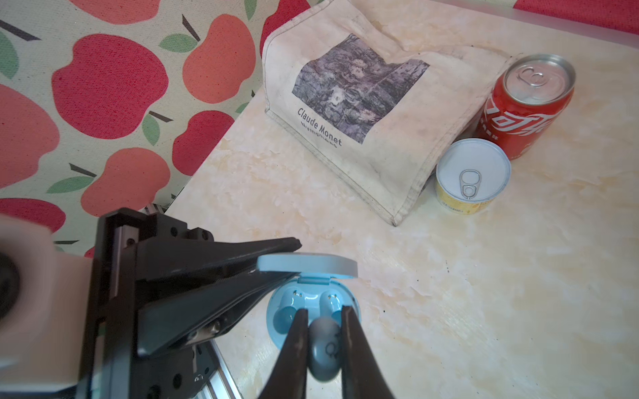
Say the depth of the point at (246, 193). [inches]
18.3 in

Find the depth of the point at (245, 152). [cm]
49.6 cm

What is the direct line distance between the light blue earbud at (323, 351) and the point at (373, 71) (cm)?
36.3 cm

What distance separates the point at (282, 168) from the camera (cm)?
44.6 cm

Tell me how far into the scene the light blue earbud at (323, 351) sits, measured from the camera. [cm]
8.4 cm

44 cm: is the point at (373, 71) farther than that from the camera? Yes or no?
no

